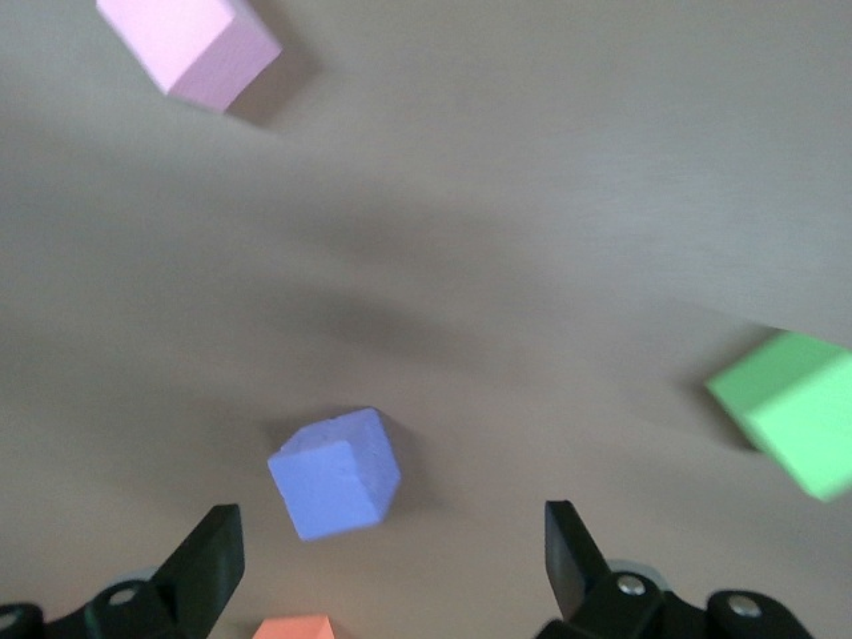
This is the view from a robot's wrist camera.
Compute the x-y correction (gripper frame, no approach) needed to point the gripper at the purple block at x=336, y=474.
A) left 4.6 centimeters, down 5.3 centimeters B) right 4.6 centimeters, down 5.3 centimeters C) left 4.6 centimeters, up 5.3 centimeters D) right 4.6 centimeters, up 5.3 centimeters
A

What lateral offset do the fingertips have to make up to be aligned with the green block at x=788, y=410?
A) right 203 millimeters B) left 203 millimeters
A

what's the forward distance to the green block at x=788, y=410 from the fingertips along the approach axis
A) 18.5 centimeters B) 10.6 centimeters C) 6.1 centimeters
B

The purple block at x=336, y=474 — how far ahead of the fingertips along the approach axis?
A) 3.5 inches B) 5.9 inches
B

